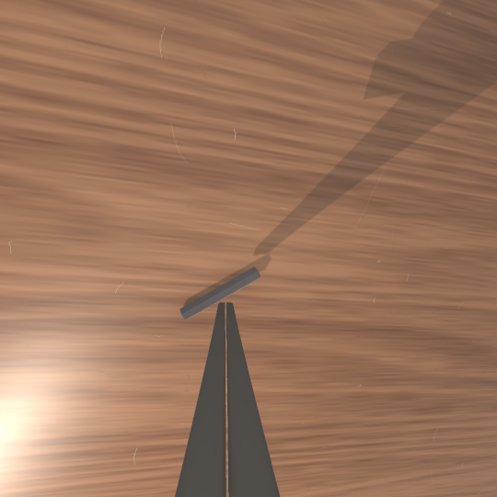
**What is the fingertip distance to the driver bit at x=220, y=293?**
About 1.4 cm

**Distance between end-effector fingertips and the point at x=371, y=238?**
About 11.7 cm

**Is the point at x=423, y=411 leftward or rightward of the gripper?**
Right

